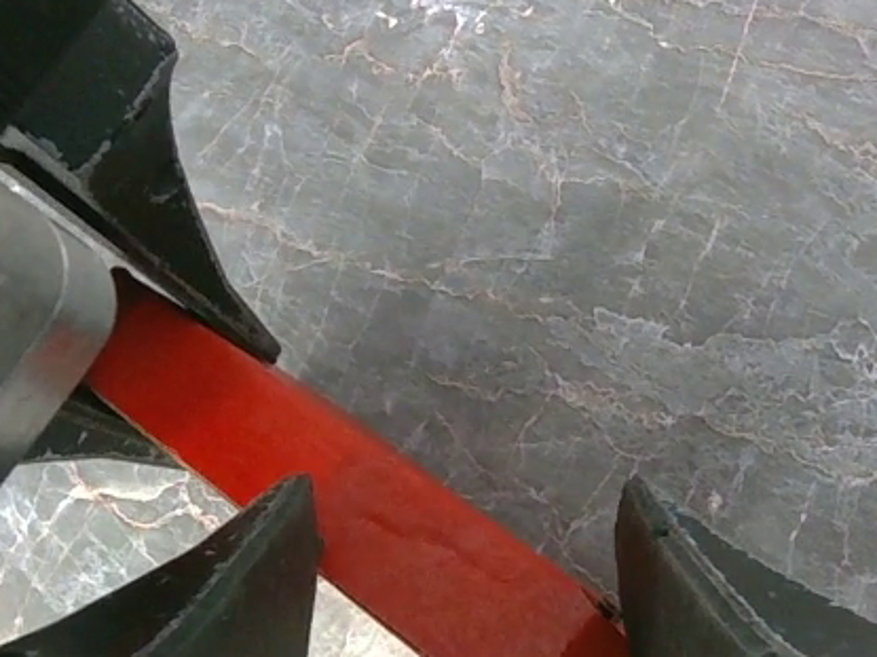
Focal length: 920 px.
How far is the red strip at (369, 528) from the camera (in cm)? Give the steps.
True size ≈ 2.4 cm
Edge pixels: (330, 579), (418, 468)
Size in pixels = √((418 − 330)² + (579 − 468)²) = 142 px
Distance = focal length × true size / size in pixels = 920 × 2.4 / 142 = 15.5 cm
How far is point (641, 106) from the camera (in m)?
0.26
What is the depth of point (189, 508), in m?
0.27
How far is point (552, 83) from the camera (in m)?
0.27
